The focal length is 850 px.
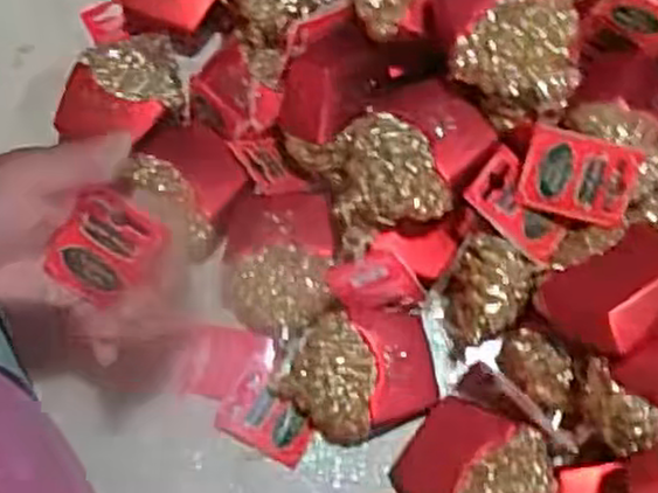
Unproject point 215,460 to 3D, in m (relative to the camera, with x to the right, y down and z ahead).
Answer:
(-0.072, 0.136, 0.537)

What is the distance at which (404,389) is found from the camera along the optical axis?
1.675 ft

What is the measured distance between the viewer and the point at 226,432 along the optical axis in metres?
0.539

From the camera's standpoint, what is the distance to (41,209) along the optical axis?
14.99 inches

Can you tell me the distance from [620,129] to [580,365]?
0.136 m

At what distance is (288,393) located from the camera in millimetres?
523

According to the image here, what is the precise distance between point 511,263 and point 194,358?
211 mm

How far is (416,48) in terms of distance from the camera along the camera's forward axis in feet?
1.735

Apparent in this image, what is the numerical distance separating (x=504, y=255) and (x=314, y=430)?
16.1cm

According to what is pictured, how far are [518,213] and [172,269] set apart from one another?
0.206 meters

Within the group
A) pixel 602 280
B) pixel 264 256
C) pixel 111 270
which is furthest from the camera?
pixel 264 256

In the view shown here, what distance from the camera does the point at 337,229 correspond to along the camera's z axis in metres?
0.540

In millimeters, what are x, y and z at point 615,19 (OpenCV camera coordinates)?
(171, -136, 508)

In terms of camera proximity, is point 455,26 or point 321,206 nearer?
point 455,26

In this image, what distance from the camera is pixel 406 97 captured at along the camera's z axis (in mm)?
516

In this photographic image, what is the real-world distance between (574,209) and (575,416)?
0.397ft

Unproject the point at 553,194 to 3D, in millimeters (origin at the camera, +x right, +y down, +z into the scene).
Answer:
(127, -29, 483)

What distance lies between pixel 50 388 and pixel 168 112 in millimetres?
197

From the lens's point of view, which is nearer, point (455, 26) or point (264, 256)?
point (455, 26)

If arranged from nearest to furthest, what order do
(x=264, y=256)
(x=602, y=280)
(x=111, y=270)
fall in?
(x=111, y=270) < (x=602, y=280) < (x=264, y=256)

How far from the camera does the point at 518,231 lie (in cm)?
48.4

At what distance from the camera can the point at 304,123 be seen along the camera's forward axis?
54.8 centimetres

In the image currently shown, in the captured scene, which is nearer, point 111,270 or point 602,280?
point 111,270
